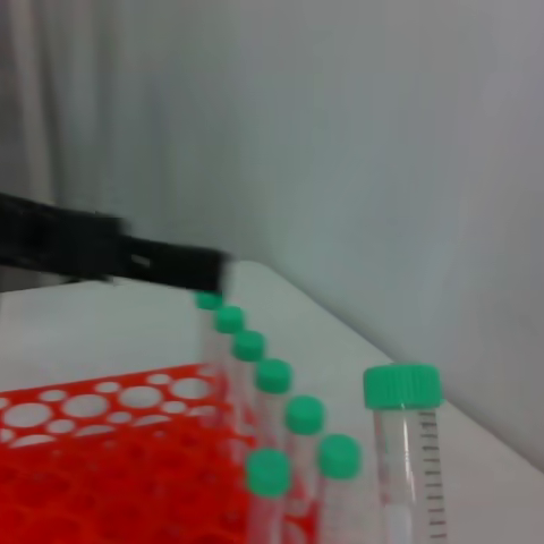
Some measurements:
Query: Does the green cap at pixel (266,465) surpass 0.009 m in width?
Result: yes
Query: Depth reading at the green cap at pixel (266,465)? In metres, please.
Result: roughly 0.295 m
